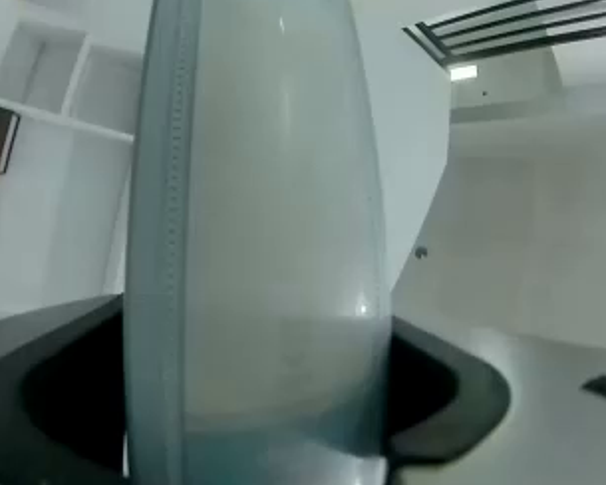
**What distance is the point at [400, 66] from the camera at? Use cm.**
Somewhere near 187.1 centimetres.

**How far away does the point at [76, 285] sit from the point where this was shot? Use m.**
The point at [76, 285] sits about 0.918 metres away.

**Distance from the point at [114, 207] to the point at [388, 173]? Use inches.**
The distance is about 64.8 inches.

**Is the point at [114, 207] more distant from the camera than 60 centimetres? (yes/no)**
Yes.

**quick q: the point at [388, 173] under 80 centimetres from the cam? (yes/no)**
No.

